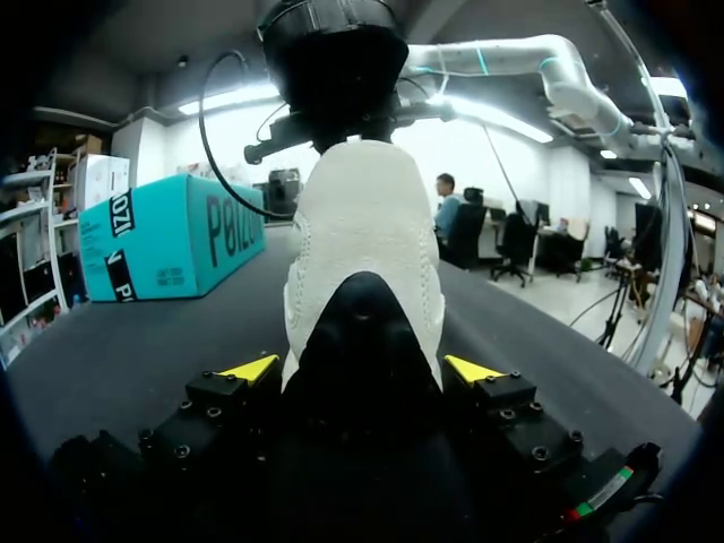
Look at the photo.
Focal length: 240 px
**Of the point at (321, 226) and the point at (481, 181), which is a longer way from the camera?**
point at (481, 181)

**What distance is the point at (241, 230) from the camera at, in cm? Number only.**
41.8

**Distance from the point at (379, 170) to the point at (241, 230), in cm? Number only.**
39.5

